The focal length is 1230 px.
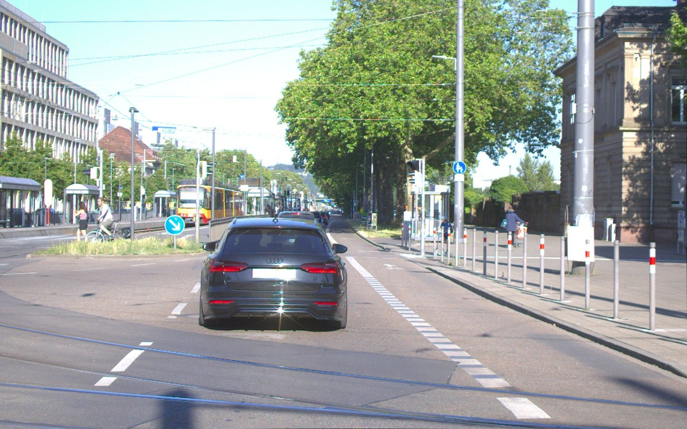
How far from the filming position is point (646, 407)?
9649 millimetres

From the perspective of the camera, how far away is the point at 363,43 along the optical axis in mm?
74776

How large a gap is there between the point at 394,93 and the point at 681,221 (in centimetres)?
2027

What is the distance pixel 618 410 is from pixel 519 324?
8.24 metres

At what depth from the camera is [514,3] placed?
253 ft

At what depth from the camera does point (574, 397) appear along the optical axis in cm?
1008

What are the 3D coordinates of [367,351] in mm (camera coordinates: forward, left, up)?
(13291, -286, -1525)

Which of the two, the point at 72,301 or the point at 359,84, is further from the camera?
the point at 359,84

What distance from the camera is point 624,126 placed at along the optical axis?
198 feet

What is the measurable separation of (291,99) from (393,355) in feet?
219

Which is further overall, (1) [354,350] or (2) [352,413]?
(1) [354,350]

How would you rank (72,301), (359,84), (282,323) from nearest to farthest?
(282,323)
(72,301)
(359,84)

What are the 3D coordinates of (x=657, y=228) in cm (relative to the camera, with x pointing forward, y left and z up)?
(5695, -1467, -87)

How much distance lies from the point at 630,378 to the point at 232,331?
5.70 m

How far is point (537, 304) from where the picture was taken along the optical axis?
2071 cm

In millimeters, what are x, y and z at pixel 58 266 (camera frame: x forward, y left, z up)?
(30586, 7061, -1395)

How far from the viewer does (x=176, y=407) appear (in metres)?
9.23

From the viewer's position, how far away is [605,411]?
9.30 meters

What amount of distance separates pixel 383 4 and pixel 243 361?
68.0 meters

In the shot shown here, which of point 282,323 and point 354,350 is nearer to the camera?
point 354,350

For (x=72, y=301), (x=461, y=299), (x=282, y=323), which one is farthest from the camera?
(x=461, y=299)

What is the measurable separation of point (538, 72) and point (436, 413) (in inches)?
2573

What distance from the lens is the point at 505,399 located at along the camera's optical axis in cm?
984
